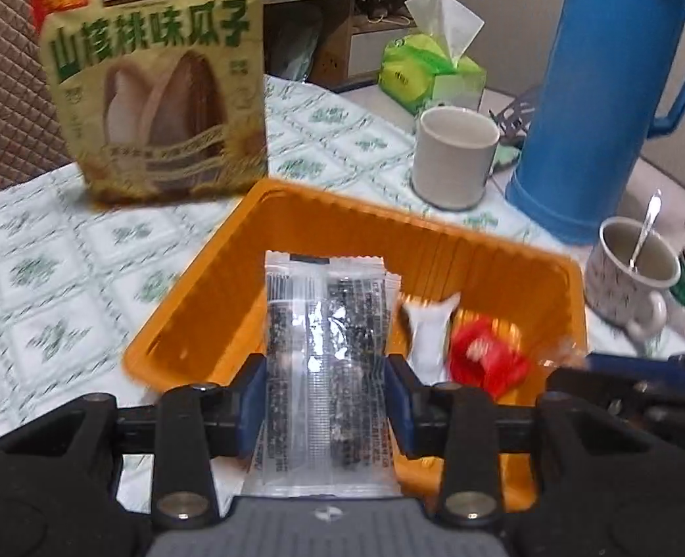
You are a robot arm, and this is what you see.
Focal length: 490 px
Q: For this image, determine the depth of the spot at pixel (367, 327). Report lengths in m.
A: Roughly 0.154 m.
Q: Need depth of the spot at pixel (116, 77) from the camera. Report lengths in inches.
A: That's 14.0 in.
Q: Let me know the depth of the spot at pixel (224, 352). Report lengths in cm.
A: It's about 35.2 cm away.
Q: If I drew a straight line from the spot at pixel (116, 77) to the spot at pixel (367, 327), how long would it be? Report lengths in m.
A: Looks like 0.334 m.
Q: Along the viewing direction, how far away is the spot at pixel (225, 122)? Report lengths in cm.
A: About 42.2 cm from the camera.
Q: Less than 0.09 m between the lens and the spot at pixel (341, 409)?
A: No
